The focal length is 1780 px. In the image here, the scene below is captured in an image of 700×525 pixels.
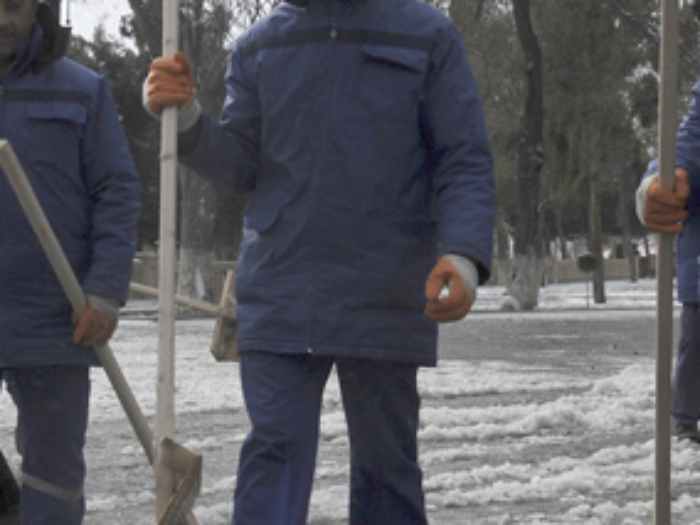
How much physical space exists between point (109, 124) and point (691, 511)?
289 cm

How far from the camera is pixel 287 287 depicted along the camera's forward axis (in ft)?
14.2

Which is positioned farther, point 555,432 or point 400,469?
point 555,432

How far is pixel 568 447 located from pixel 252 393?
5.23 metres

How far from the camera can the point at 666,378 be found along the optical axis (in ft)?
15.5

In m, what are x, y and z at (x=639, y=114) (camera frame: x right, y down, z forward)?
(7.92, -4.06, 49.39)

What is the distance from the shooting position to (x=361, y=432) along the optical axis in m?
4.40

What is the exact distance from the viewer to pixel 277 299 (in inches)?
170

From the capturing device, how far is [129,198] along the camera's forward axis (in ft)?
17.1

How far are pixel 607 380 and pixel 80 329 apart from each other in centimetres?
877

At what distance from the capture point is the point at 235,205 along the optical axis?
42.4 metres

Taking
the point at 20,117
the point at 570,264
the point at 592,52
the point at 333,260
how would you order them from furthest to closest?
the point at 570,264
the point at 592,52
the point at 20,117
the point at 333,260

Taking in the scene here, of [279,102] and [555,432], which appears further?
[555,432]

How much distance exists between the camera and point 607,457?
28.7 feet

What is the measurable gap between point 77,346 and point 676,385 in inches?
173

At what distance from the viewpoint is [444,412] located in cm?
1133

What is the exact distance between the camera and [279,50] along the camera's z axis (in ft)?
14.7

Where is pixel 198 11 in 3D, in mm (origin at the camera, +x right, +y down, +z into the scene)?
(-2716, -4509, 31694)

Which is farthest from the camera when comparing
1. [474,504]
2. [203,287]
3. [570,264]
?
[570,264]

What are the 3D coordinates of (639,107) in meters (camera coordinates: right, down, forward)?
(7.71, -4.16, 48.08)

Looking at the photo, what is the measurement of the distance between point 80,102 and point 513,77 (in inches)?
1667

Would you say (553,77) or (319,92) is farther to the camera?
(553,77)

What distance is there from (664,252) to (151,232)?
1721 inches
